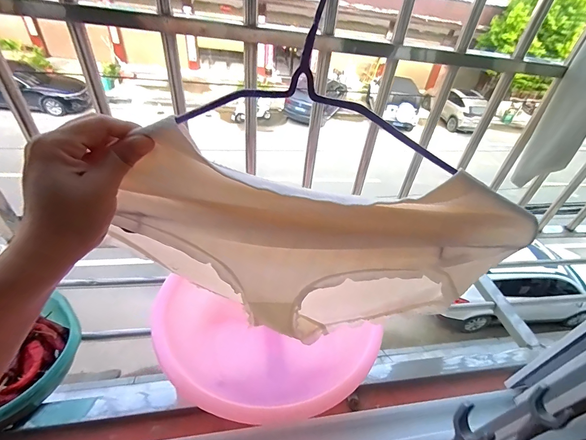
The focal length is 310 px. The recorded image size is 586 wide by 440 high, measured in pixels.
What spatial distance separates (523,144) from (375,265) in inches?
23.14

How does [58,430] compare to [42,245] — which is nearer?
[42,245]

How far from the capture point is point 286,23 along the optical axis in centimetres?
50.7

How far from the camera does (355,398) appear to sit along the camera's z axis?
1.646 ft

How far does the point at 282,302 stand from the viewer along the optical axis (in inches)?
14.13

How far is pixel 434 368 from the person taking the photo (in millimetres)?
545

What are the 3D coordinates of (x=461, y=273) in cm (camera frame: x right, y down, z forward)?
(17.4, 5.5, 30.9)

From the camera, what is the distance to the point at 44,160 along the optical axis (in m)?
0.225

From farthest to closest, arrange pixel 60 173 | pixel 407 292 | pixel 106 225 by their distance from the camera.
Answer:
1. pixel 407 292
2. pixel 106 225
3. pixel 60 173

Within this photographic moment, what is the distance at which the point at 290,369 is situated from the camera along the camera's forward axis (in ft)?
1.705

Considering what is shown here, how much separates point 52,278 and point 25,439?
350mm

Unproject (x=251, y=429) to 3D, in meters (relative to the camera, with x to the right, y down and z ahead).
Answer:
(-0.058, 0.301, 0.436)

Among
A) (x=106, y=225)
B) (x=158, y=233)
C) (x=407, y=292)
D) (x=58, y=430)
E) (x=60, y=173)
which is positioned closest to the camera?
(x=60, y=173)

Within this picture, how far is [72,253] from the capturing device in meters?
0.245

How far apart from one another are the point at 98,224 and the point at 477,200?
0.305 metres

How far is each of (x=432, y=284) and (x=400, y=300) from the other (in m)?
0.043

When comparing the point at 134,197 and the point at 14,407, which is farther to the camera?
the point at 14,407

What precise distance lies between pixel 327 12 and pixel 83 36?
35.3cm

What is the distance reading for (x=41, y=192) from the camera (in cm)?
22.6

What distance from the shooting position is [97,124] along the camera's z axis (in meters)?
0.240

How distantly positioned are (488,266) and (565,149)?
1.626ft

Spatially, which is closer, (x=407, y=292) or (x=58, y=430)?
(x=407, y=292)

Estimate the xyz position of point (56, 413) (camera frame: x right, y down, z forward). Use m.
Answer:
(-0.340, 0.281, 0.459)
